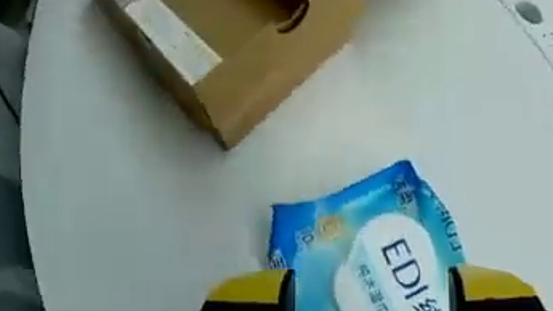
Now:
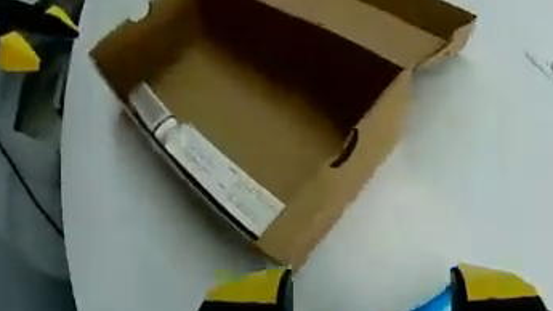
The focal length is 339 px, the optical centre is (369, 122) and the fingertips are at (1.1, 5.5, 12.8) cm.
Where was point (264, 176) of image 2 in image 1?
[214, 42]
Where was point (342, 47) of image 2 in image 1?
out of view
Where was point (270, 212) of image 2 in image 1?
[209, 65]
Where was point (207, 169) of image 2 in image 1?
[163, 32]
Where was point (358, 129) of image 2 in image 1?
[309, 1]
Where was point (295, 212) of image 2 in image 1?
[233, 67]
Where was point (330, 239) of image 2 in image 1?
[271, 121]
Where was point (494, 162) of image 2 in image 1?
[442, 76]
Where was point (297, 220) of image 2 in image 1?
[235, 79]
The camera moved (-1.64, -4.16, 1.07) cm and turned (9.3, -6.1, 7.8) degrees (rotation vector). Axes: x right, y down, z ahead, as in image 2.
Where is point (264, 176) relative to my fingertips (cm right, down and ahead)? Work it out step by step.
In image 1: (214, 42)
Lens distortion: too large to triangulate
Depth by eye: about 27.8 cm
Right of the camera: about -9.0 cm
Down from the camera: about 4.6 cm
Offset = (right, down, depth) - fingertips = (-9.0, 4.6, 27.8) - (1.1, 5.5, 12.8) = (-10.1, -0.9, 15.0) cm
Between the fingers? no
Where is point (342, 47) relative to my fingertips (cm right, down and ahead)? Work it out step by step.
In image 1: out of view, so can't triangulate
Depth by eye: about 25.6 cm
Right of the camera = (x - centre x) * depth / focal length = (342 - 369) * 25.6 / 339 = -2.0 cm
Down from the camera = (y - centre y) * depth / focal length = (47 - 122) * 25.6 / 339 = -5.7 cm
Offset = (right, down, depth) - fingertips = (-2.0, -5.7, 25.6) - (1.1, 5.5, 12.8) = (-3.1, -11.2, 12.8) cm
Between the fingers? no
